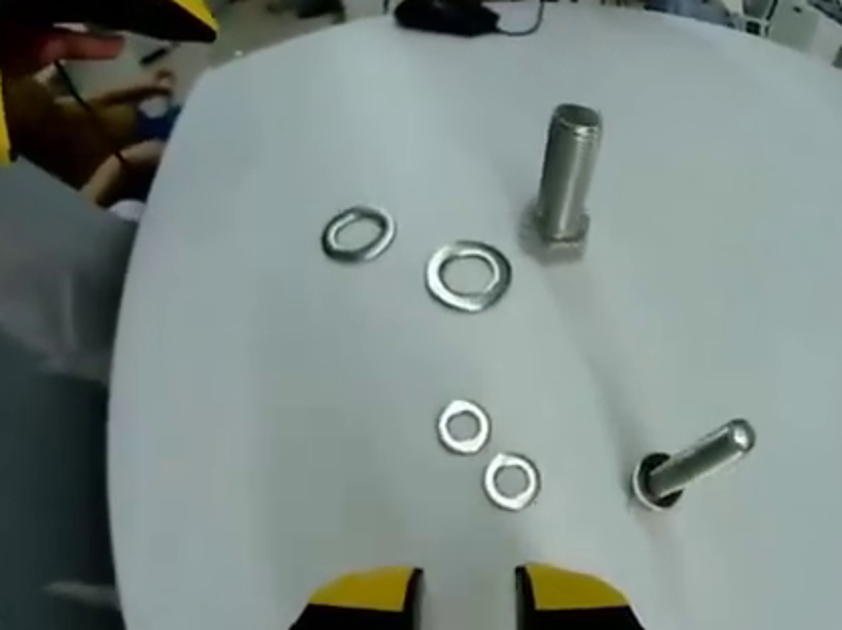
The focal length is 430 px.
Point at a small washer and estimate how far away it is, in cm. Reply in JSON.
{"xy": [506, 461], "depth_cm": 14.3}
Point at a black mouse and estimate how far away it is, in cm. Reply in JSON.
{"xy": [466, 25], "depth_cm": 29.0}
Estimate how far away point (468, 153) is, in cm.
21.3
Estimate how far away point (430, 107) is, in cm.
23.7
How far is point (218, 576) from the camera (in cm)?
12.9
